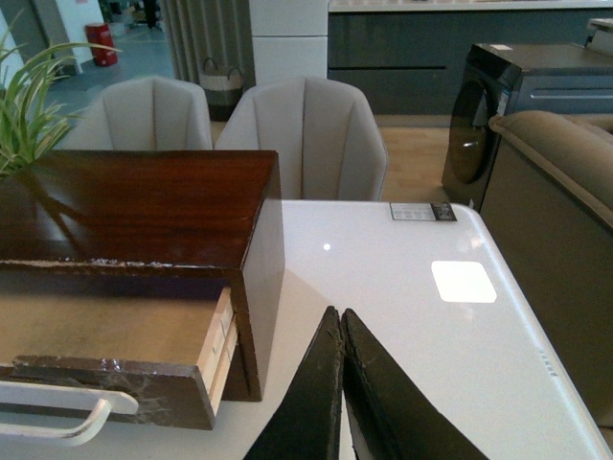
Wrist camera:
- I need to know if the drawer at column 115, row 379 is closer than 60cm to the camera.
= Yes.
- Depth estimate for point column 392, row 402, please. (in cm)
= 6.7
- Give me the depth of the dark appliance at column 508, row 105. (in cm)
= 156.7
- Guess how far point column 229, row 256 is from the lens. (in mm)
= 344
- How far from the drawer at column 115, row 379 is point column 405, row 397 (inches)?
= 10.6
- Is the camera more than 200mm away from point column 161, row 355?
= Yes.
